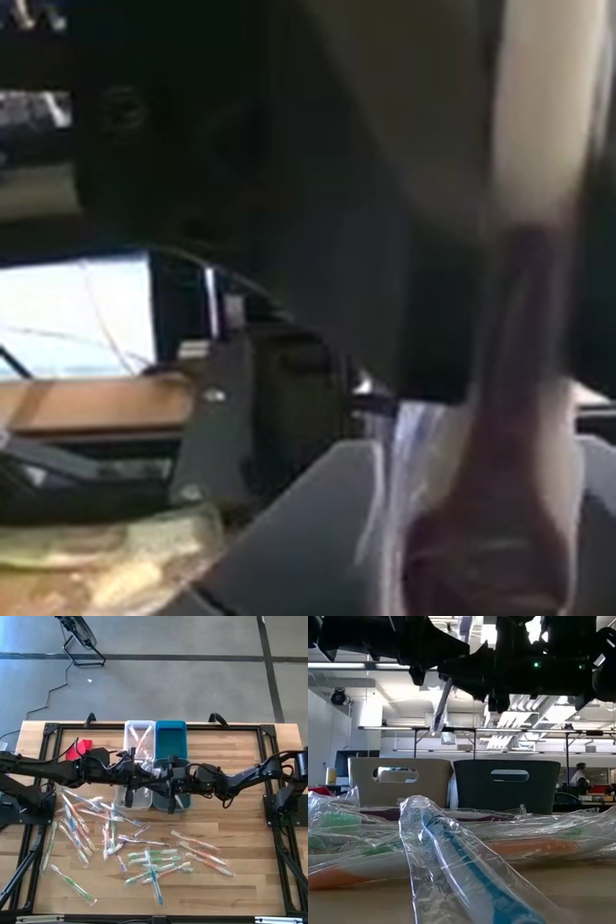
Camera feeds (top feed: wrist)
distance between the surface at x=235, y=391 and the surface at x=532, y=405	52.2 cm.
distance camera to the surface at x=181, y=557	47.9 cm.
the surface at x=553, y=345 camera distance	8.1 cm.
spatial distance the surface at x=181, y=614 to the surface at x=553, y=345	3.2 cm.
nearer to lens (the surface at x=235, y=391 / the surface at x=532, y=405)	The surface at x=532, y=405.
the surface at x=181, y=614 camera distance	7.1 cm.
